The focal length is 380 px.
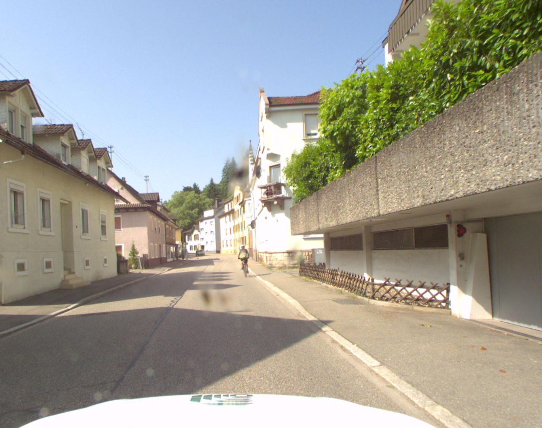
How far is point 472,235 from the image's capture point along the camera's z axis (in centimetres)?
879

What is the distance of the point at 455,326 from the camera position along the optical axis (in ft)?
24.3

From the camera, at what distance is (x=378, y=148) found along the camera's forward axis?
927 cm

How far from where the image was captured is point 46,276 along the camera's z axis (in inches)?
553

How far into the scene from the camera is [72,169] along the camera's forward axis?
17234mm

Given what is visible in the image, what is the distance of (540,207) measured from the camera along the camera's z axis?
271 inches

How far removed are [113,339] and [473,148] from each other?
6302 mm

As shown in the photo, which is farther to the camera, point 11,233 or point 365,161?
point 11,233

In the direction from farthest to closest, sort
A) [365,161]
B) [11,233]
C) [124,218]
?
1. [124,218]
2. [11,233]
3. [365,161]

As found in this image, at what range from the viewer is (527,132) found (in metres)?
4.78

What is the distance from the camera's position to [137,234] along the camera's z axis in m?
34.4

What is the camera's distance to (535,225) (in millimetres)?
7514

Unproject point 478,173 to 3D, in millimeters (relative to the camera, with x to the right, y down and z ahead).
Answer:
(2661, -493, 5556)

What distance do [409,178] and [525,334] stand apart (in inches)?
125

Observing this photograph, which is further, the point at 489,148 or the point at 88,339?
the point at 88,339

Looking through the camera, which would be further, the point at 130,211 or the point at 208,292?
the point at 130,211

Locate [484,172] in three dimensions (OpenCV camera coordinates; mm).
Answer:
(2679, -493, 5475)

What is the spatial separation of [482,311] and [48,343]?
8.67 metres

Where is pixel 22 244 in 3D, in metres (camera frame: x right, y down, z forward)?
(-8.89, 1.03, 12.52)

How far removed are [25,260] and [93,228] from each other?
7.63 meters

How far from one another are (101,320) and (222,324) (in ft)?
10.4

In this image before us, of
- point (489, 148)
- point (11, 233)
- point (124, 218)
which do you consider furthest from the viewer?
point (124, 218)

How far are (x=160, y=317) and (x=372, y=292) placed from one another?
5.20m
